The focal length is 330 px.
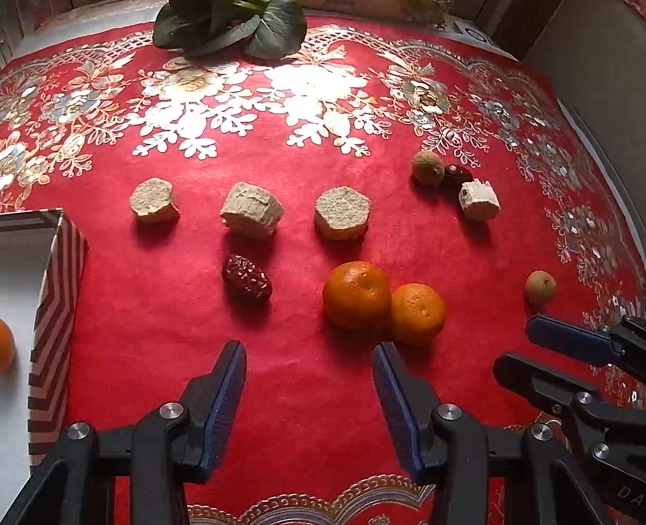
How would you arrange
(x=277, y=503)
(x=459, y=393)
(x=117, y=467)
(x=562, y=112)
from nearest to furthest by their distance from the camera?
(x=117, y=467) < (x=277, y=503) < (x=459, y=393) < (x=562, y=112)

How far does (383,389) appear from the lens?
0.104 metres

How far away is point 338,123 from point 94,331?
0.709 ft

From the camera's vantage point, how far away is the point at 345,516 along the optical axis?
0.124 meters

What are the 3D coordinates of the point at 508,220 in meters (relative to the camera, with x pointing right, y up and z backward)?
(0.151, 0.035, -0.232)

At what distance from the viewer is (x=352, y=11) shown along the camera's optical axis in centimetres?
32.8

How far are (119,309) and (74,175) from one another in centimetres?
10.9

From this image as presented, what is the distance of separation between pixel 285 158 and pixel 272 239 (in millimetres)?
63

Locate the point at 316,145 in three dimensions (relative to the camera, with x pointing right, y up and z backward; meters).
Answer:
(-0.004, 0.081, -0.217)

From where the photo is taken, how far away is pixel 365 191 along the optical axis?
8.23 inches

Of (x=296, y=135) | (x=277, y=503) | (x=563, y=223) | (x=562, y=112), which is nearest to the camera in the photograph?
(x=277, y=503)

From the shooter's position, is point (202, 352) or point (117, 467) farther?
point (202, 352)

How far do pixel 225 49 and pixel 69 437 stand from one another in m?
0.315

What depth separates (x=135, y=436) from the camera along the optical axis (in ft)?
0.202

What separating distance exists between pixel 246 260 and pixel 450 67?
350 millimetres

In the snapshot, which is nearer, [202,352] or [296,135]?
[202,352]

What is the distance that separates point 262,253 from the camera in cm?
17.5

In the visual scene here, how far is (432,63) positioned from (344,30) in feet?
0.358

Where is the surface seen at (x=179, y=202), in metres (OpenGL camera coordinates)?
(-0.085, 0.036, -0.177)

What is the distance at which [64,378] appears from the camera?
115 millimetres

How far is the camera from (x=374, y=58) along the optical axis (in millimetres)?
290

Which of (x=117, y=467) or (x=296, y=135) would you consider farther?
(x=296, y=135)

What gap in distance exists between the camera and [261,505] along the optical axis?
0.391 ft
